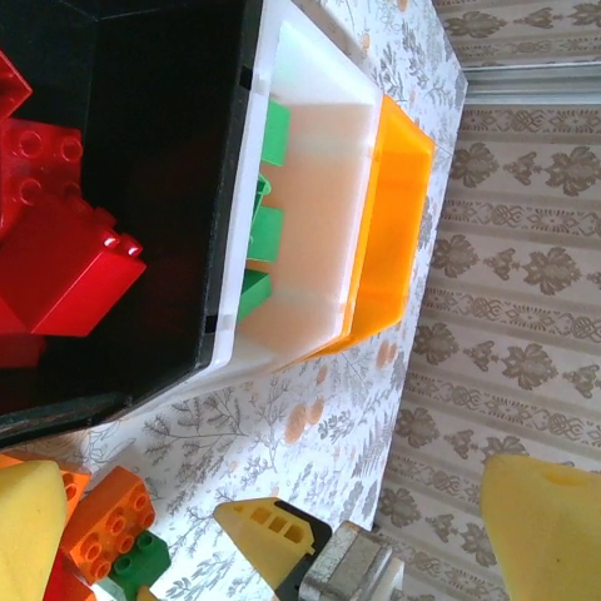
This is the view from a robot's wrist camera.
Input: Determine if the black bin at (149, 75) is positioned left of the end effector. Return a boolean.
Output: true
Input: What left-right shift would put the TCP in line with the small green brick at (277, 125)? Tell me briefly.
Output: Estimate: 0.5 centimeters right.
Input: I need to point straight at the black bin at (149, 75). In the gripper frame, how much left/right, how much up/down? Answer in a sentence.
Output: Go 4.5 centimeters left and 6.8 centimeters up.
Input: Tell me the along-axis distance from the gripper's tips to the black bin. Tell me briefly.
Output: Roughly 13.3 centimeters.
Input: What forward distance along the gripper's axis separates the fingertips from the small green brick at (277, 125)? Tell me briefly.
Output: Something like 21.5 centimeters.
